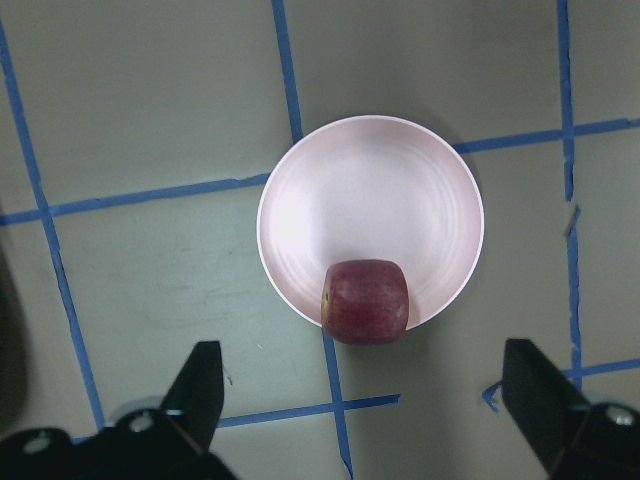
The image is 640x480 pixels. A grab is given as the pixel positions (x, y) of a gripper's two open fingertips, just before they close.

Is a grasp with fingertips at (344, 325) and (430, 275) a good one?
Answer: No

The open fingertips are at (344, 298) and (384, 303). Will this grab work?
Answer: No

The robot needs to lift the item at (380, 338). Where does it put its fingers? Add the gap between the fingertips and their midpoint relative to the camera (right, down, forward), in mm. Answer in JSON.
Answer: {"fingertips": [[311, 300], [417, 301]], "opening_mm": 89, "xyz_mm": [30, 53, 392]}

